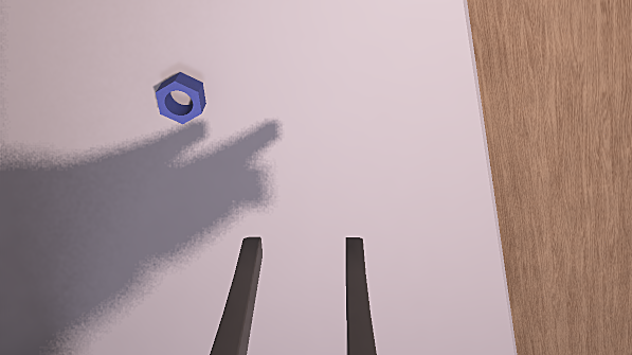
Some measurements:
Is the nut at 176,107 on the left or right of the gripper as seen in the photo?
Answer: left
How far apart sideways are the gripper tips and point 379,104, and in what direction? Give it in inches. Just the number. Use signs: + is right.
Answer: +1.2
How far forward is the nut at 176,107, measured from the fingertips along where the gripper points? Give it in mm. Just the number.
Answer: 103
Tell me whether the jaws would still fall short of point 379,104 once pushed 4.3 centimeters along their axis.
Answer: Yes
